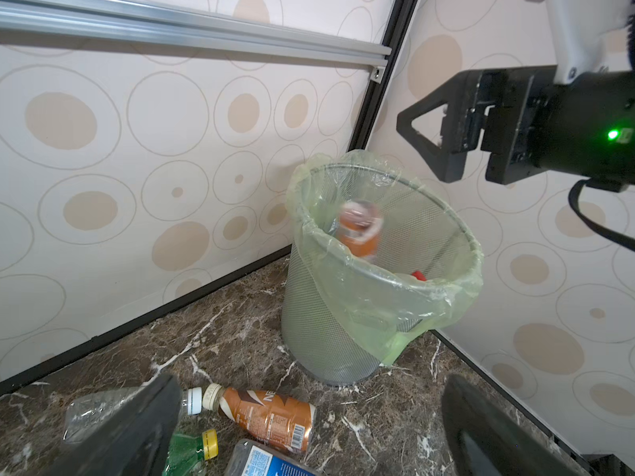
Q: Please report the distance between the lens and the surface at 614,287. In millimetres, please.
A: 444mm
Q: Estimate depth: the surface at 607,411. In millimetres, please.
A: 500mm
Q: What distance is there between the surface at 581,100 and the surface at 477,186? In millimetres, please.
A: 405mm
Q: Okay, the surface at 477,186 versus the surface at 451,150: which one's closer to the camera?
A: the surface at 451,150
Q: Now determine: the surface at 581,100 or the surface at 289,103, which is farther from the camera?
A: the surface at 289,103
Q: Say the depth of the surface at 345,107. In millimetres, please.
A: 584mm
